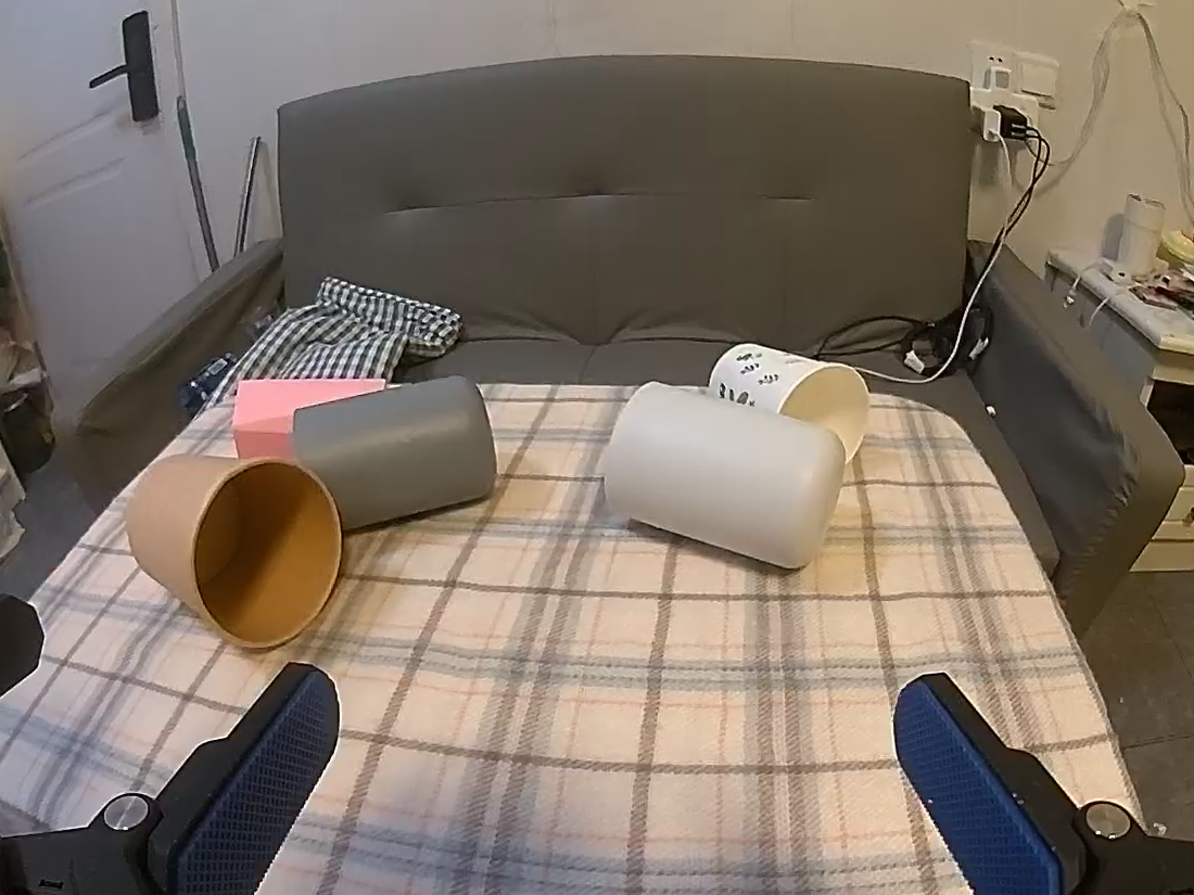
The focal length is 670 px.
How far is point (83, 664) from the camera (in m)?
0.261
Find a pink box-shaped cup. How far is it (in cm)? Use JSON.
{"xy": [267, 404], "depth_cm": 36.7}
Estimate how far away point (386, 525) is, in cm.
35.7
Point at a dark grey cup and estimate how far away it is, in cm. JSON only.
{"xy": [411, 448], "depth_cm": 32.8}
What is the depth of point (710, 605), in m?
0.303
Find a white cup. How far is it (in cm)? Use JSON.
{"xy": [827, 394], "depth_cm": 35.5}
